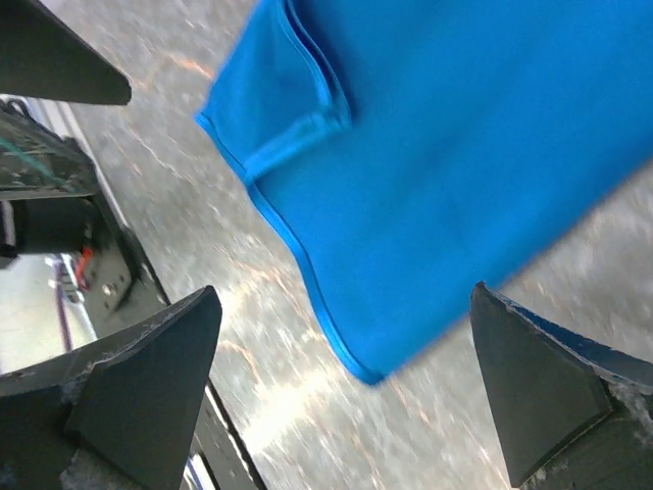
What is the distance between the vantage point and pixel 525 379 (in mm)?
101

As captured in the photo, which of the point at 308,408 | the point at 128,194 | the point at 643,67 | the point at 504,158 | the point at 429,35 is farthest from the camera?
the point at 128,194

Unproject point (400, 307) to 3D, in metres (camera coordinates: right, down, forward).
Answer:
(0.038, 0.032, 0.225)

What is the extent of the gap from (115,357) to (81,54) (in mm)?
178

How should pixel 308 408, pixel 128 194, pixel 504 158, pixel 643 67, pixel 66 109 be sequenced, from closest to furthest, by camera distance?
pixel 643 67
pixel 504 158
pixel 308 408
pixel 128 194
pixel 66 109

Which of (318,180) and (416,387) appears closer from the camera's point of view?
(416,387)

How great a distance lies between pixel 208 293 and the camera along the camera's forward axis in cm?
14.1

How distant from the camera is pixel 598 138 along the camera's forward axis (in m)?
0.175

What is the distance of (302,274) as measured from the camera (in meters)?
0.264

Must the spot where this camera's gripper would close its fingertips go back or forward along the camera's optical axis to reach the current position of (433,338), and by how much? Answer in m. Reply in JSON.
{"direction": "forward", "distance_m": 0.065}

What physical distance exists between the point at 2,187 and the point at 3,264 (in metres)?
0.288

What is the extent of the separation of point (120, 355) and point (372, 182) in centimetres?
17.7

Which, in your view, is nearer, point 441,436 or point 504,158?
point 504,158

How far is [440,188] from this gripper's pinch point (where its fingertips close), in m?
0.098

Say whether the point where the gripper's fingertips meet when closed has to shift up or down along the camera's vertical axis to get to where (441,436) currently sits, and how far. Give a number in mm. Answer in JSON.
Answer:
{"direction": "down", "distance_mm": 81}

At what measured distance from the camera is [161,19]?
0.378 metres

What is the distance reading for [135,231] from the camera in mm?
411

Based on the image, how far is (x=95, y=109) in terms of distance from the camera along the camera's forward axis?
1.497 ft

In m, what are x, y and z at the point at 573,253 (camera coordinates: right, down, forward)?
(0.106, 0.004, 0.183)

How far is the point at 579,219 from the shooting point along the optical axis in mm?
181

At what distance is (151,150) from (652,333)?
37.8 cm

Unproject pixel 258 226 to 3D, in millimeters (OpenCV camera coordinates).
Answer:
(-46, -13, 307)

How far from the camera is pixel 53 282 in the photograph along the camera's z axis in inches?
19.80

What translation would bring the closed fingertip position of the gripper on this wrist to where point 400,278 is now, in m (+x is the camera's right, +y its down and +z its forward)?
(0.033, 0.000, 0.081)

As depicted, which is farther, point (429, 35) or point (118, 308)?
point (118, 308)

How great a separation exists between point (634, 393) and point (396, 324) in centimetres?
16.2

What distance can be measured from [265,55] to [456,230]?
0.179m
